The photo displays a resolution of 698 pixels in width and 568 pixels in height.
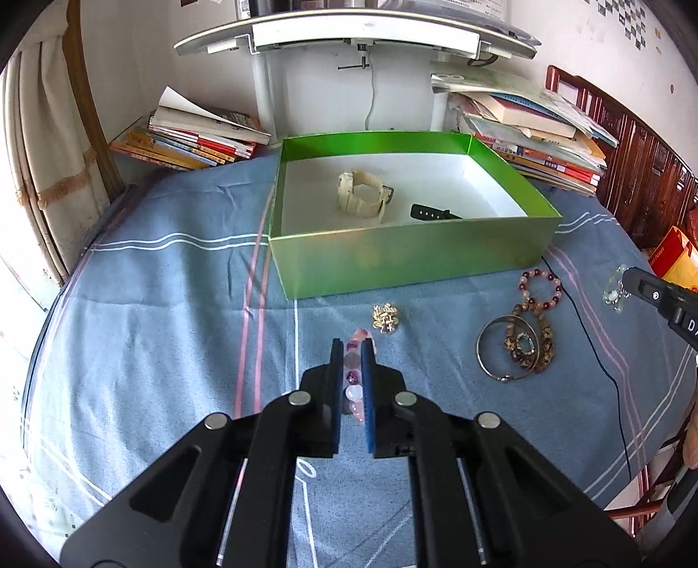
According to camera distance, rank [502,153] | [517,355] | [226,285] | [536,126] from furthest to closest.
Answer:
[502,153] → [536,126] → [226,285] → [517,355]

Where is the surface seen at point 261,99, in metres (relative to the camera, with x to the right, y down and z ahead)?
(-0.164, -0.344, 0.401)

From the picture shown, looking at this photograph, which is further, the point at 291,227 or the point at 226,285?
the point at 291,227

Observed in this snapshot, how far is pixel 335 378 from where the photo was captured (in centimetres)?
9.3

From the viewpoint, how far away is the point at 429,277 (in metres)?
0.241

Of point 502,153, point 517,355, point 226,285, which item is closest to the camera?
point 517,355

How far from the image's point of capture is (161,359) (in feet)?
0.644

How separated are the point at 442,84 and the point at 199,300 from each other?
15.21 inches

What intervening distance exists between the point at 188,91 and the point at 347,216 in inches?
19.54

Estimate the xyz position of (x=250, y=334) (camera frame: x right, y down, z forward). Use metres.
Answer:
(-0.083, 0.043, 0.216)

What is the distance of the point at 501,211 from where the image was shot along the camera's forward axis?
30.9cm

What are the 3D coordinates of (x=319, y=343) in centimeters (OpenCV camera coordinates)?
(-2.4, 4.8, 21.3)

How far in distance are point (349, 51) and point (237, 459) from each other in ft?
2.006

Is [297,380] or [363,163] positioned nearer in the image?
[297,380]

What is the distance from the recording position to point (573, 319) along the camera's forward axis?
214 millimetres

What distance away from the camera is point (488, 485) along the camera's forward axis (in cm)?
4.6

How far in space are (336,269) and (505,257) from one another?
0.167 meters

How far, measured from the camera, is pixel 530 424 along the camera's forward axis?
0.156 meters

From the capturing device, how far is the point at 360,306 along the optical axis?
234mm

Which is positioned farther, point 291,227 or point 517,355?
point 291,227

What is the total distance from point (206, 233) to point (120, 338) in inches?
6.63

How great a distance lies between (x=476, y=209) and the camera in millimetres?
325

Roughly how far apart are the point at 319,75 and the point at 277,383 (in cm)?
55.8
